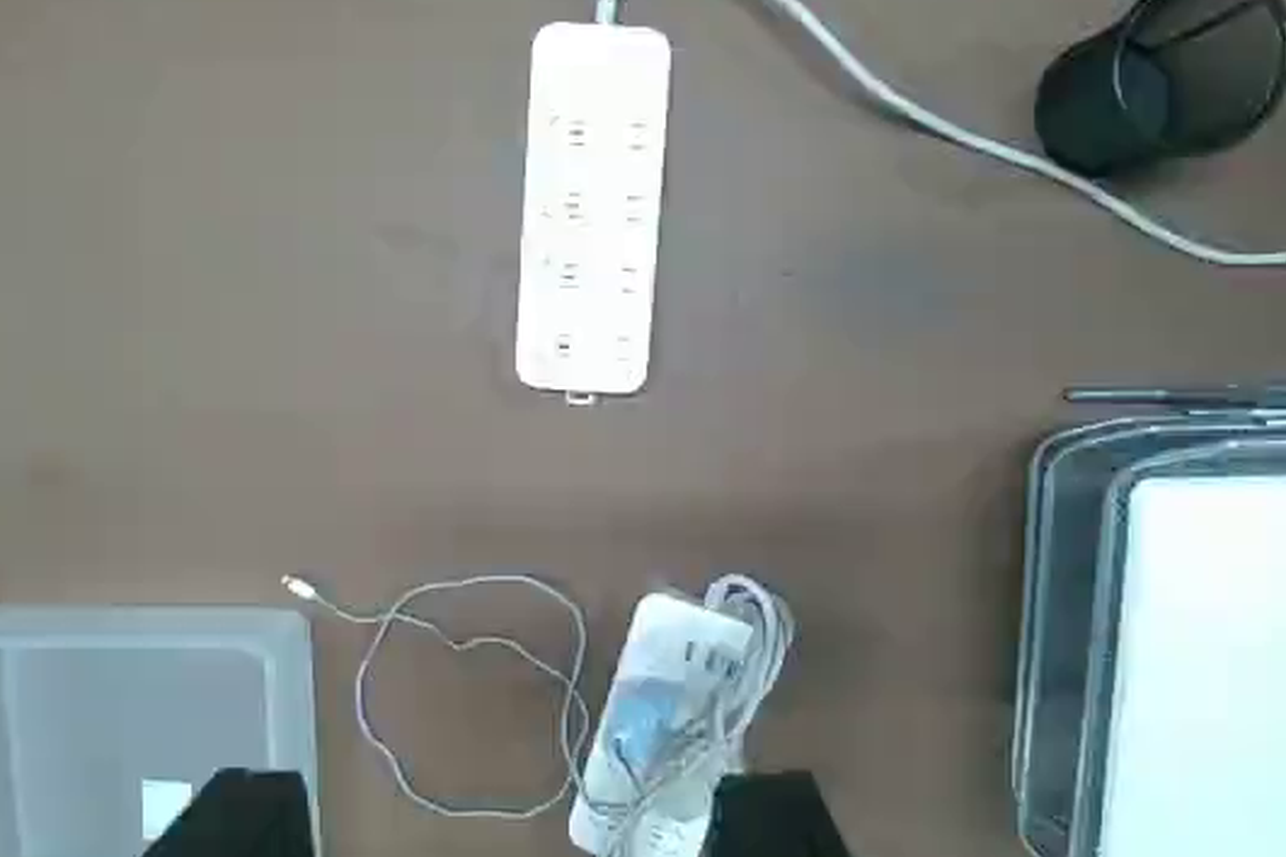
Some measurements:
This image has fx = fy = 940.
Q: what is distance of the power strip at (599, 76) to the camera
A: Close to 54.6cm.
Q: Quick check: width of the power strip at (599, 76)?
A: 7.9cm, roughly.
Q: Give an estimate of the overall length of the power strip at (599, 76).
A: That's around 21.8cm.
